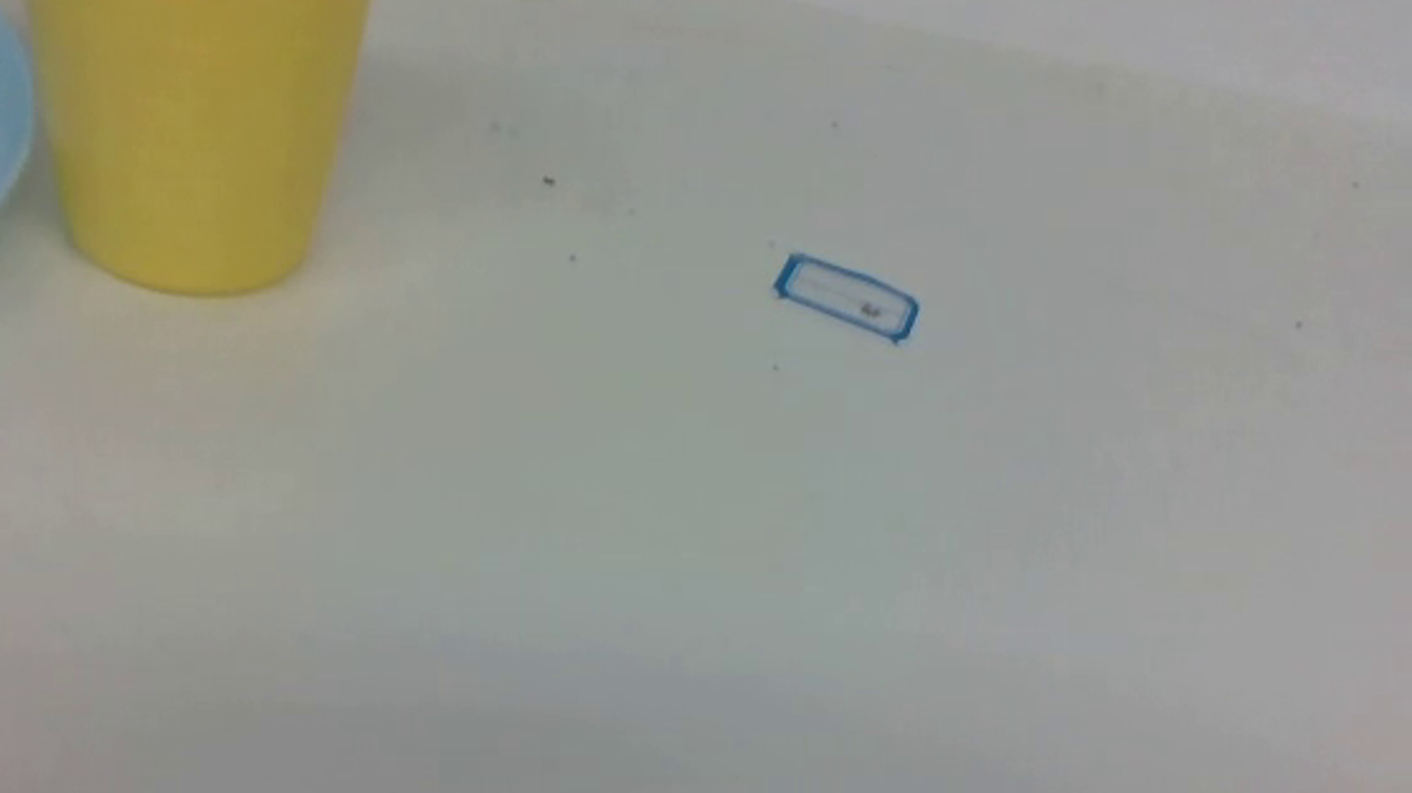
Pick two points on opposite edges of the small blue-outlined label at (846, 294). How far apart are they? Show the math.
Real size ≈ 3.6 cm
Edges: (782, 269), (916, 323)
Size in the image = sqrt((916 - 782)^2 + (323 - 269)^2) = 144 px
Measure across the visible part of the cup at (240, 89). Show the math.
Real size ≈ 6.2 cm
Edges: (39, 89), (351, 89)
Size in the image = 351 - 39 = 312 px
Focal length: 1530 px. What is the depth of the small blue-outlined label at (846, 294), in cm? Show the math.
Depth = focal length * real size / size in the image = 1530 * 3.6 / 144 = 38.2 cm
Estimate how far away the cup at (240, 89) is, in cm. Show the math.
Depth = focal length * real size / size in the image = 1530 * 6.2 / 312 = 30.4 cm
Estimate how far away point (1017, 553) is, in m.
0.336
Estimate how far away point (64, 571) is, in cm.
27.5
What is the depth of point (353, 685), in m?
0.271
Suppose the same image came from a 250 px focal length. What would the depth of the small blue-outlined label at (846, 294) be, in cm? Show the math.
Depth = focal length * real size / size in the image = 250 * 3.6 / 144 = 6.2 cm
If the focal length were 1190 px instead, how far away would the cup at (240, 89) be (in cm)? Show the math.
Depth = focal length * real size / size in the image = 1190 * 6.2 / 312 = 23.6 cm
